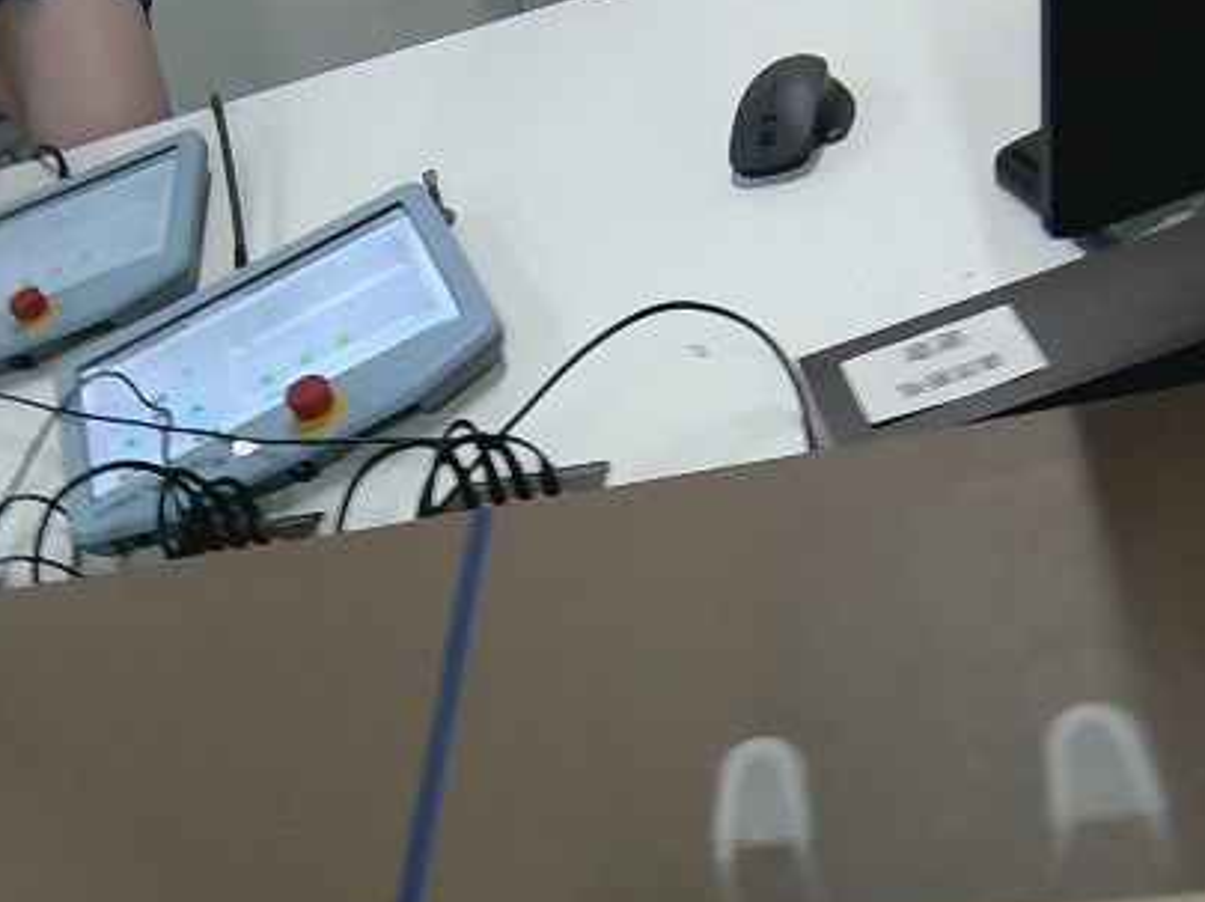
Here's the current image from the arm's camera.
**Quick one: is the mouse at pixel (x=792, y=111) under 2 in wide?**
no

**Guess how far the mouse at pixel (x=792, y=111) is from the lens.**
87.4 cm or so.

